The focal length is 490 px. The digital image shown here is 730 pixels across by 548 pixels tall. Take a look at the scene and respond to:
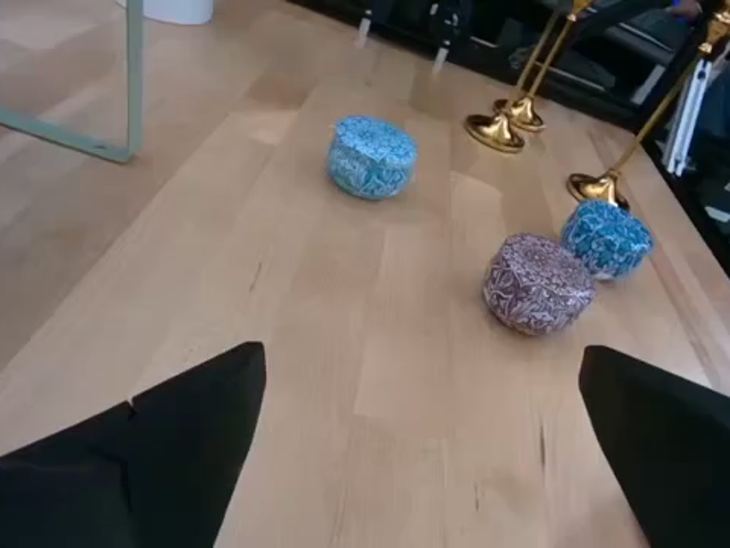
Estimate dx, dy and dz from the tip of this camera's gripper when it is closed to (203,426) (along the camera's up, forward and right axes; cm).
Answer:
(-0.4, -3.1, -3.8)

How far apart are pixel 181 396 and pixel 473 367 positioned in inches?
8.64

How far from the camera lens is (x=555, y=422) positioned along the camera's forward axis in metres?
0.263

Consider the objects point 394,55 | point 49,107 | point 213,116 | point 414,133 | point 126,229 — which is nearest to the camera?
point 126,229

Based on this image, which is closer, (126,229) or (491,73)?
(126,229)

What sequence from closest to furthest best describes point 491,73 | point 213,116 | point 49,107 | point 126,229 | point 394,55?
point 126,229
point 49,107
point 213,116
point 394,55
point 491,73

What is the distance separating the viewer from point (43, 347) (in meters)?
0.209

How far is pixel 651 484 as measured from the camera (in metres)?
0.081

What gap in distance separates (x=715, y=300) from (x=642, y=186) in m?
0.194

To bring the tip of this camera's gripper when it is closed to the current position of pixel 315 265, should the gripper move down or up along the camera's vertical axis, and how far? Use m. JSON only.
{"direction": "up", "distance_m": 0.025}

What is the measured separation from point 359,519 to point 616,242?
27.9 centimetres

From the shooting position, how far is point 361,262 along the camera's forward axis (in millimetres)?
312

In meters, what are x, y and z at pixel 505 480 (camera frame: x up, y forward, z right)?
(-0.097, 0.228, 0.066)

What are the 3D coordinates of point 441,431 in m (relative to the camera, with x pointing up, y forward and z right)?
(-0.077, 0.238, 0.037)

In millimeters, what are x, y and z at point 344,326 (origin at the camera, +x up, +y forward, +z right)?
(-29, 269, -11)

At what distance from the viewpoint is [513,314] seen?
298 millimetres

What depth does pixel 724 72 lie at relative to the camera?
2.325 ft

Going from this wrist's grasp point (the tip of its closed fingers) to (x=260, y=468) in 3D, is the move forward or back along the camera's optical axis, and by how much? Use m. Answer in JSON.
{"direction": "forward", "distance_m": 0.090}

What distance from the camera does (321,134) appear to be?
0.417 metres

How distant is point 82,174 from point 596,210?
0.360 metres

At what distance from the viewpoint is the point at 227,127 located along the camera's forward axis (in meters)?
0.381

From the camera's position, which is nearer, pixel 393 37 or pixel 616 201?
pixel 616 201

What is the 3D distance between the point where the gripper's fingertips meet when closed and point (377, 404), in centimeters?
13.7

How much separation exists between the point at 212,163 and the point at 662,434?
32.1 centimetres

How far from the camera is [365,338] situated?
0.267 metres

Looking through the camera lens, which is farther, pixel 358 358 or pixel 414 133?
pixel 414 133

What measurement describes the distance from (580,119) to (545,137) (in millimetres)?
136
